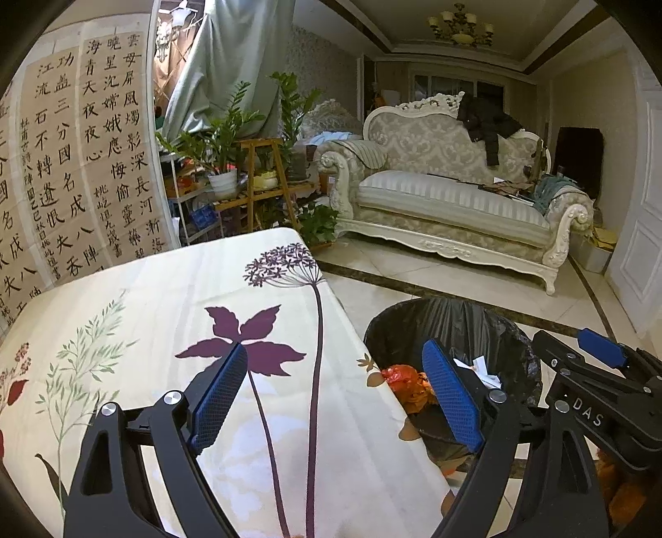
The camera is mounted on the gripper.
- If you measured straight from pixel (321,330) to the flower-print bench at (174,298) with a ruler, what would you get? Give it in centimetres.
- About 22 centimetres.
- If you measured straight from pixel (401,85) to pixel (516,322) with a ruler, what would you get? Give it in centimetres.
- About 525 centimetres.
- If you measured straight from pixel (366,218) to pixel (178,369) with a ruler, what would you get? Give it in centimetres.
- About 154 centimetres.
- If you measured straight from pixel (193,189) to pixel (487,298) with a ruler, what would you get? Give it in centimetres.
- About 178 centimetres.
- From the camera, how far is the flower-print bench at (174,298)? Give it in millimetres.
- About 305 millimetres.
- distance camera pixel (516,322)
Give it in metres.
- About 1.08 metres.
